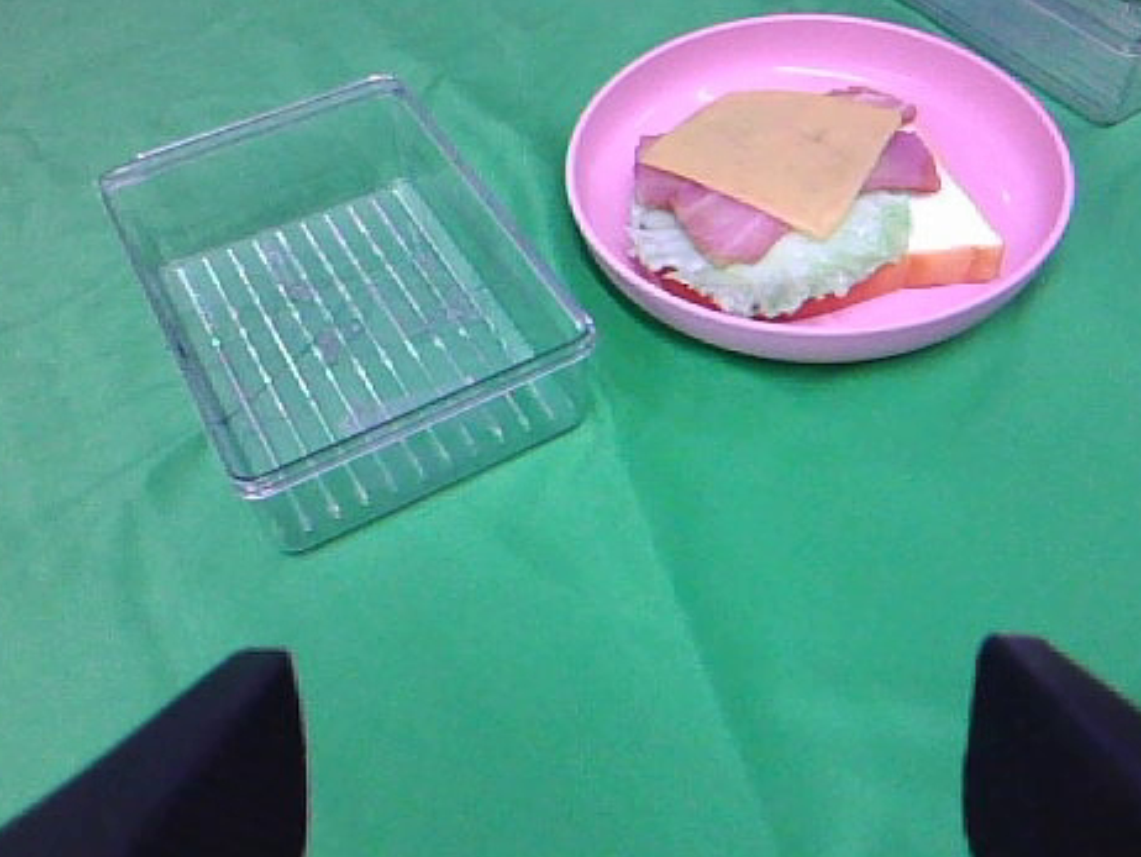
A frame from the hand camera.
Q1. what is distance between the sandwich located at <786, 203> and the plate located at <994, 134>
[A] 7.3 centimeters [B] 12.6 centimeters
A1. B

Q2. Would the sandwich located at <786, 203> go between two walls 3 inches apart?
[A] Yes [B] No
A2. B

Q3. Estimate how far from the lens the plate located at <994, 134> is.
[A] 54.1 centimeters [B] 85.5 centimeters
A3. A

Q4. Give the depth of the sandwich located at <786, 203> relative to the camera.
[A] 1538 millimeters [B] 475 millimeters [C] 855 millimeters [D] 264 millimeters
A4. B

